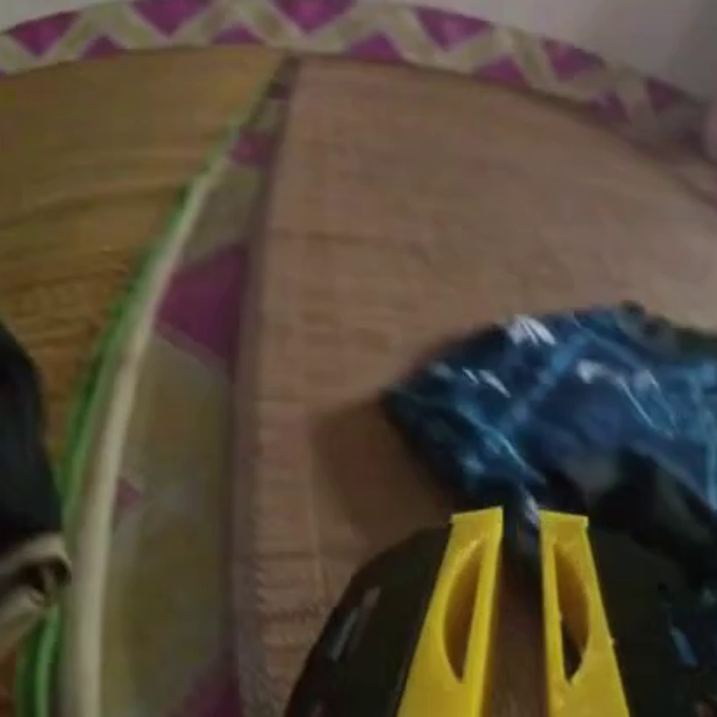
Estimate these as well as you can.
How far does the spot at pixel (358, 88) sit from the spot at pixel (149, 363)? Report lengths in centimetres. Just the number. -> 117.2
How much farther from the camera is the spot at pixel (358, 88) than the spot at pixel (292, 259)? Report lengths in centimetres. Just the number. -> 76.9
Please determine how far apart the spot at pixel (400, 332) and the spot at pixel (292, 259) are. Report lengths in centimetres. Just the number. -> 16.6
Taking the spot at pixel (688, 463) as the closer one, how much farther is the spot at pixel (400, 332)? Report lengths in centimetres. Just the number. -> 13.2
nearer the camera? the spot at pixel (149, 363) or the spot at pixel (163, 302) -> spot at pixel (149, 363)
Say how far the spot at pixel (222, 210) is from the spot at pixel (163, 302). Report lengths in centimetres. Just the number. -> 22.4
